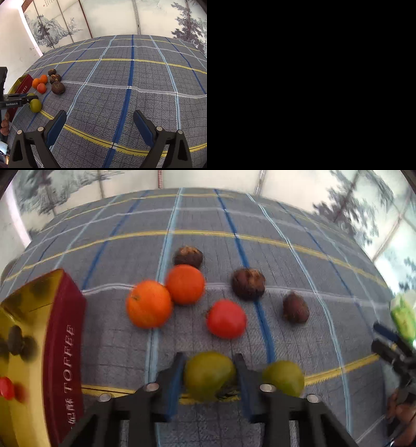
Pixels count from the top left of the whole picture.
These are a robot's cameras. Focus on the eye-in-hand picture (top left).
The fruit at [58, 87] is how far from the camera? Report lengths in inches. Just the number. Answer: 7.5
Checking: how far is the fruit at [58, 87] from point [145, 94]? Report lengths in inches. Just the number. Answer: 7.7
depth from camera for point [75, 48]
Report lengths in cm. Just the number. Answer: 45.6
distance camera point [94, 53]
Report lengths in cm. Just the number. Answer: 32.4
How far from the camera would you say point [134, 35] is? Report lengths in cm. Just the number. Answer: 41.0
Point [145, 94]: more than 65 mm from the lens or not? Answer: yes
